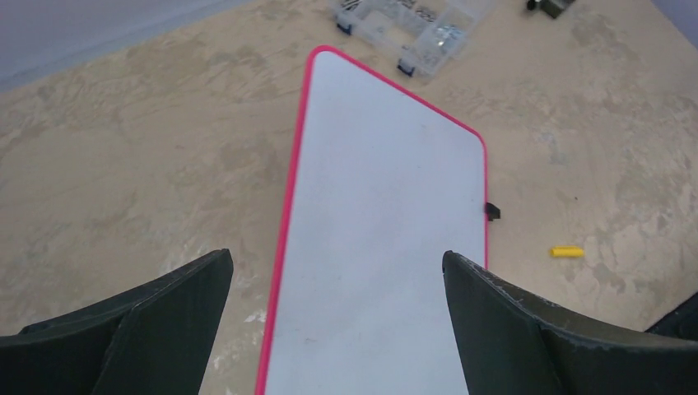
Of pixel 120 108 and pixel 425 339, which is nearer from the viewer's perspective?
pixel 425 339

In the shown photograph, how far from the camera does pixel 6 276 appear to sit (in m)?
0.418

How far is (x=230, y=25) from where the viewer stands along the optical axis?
544mm

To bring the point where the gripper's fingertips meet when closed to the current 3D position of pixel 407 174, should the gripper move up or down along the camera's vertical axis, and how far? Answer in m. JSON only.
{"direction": "up", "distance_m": 0.051}

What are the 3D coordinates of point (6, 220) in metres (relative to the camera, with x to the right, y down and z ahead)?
(-0.434, 0.025, 0.437)

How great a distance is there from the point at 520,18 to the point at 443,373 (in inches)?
22.32

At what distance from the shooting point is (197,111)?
0.498 meters

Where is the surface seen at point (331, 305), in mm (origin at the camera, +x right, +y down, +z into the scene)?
(-19, 86, 288)

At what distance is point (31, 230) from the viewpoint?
436 millimetres

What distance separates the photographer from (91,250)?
0.433 meters

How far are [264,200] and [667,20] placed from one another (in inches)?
29.50

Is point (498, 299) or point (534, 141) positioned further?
point (534, 141)

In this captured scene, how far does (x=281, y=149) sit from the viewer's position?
490mm

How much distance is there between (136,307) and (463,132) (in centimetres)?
42.8

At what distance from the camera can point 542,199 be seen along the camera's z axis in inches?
19.55

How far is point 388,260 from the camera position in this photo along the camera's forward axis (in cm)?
33.5

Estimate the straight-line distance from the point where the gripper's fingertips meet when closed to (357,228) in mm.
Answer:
171

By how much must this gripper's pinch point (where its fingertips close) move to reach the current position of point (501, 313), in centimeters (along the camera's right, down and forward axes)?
(4.6, 0.5, -5.8)

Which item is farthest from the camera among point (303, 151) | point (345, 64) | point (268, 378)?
point (345, 64)

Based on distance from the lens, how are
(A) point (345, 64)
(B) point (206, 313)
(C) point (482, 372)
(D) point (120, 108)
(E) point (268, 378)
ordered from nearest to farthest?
(C) point (482, 372) → (B) point (206, 313) → (E) point (268, 378) → (A) point (345, 64) → (D) point (120, 108)

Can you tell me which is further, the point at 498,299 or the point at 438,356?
the point at 438,356

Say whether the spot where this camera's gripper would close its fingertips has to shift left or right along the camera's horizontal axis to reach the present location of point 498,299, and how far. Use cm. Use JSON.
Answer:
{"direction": "right", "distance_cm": 4.6}

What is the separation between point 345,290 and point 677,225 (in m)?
0.514

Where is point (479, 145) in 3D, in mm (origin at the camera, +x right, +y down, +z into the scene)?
(166, -74, 470)

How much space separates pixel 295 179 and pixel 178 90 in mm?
331

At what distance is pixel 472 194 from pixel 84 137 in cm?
52.3

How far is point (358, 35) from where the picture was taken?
548 millimetres
